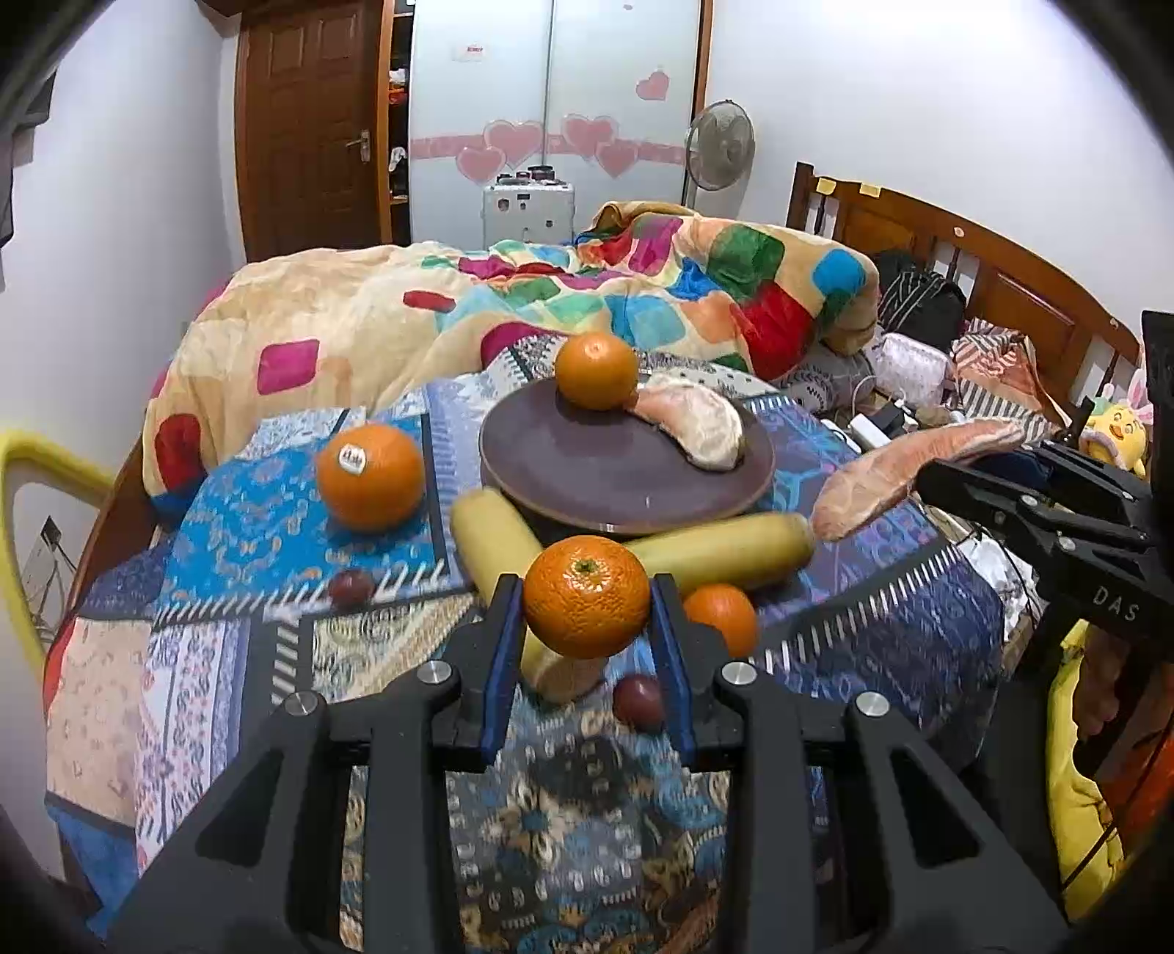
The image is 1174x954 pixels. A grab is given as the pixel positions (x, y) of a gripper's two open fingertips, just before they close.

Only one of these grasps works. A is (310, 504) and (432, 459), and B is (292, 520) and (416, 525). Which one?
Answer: A

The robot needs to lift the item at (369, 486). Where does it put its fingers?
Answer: [[313, 495], [437, 473]]

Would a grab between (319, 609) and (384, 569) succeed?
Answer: Yes

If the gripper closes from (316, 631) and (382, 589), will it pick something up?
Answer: No

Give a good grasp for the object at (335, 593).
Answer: [[313, 616], [393, 565]]

